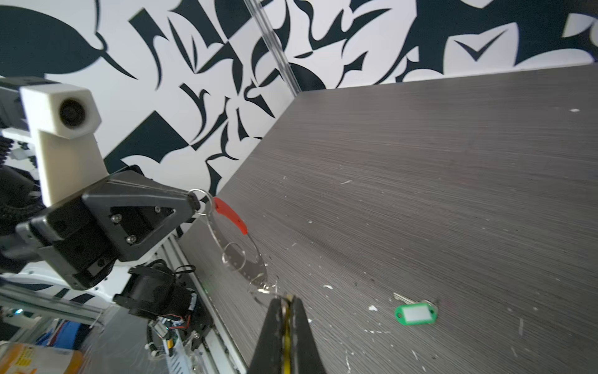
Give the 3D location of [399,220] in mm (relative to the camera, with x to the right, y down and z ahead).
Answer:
(198, 52, 363)

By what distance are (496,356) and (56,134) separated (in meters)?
0.45

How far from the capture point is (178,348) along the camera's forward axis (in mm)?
435

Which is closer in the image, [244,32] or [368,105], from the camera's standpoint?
[368,105]

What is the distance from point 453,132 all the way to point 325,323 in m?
0.41

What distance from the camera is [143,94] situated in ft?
1.99

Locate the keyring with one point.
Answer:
(242, 265)

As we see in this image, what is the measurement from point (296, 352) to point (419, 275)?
0.31 meters

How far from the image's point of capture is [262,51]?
80.2cm

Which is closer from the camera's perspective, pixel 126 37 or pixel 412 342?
pixel 412 342

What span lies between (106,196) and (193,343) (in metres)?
0.39

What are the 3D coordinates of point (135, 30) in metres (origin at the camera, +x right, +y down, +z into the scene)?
(-0.401, -0.399, 0.561)

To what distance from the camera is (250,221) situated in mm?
562

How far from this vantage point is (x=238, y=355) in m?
0.37

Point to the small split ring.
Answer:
(203, 201)

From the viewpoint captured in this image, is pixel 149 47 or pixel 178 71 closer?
pixel 149 47

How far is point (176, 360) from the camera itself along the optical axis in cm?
42.3

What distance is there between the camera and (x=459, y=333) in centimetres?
25.0

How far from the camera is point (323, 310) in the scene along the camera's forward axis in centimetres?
34.2
